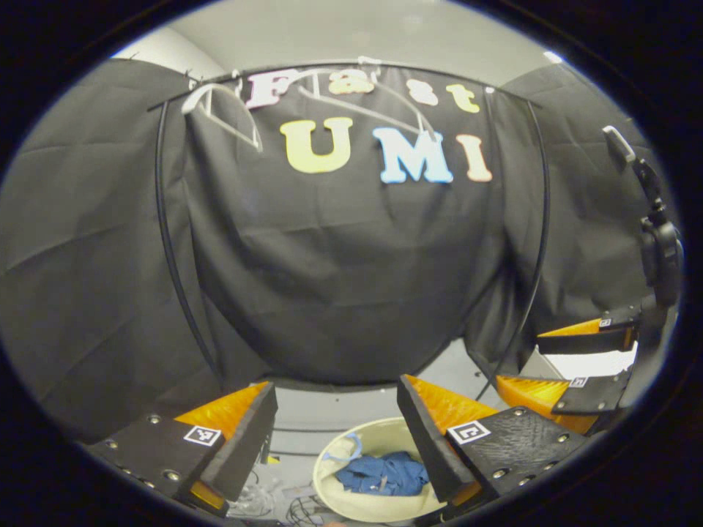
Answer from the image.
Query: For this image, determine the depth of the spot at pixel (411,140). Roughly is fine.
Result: 77 centimeters.
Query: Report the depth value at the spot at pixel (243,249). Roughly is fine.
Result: 82 centimeters.
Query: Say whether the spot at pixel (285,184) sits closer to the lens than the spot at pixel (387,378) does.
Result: Yes.
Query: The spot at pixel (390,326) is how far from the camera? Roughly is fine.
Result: 90 centimeters.
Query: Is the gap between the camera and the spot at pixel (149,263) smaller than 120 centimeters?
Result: Yes.
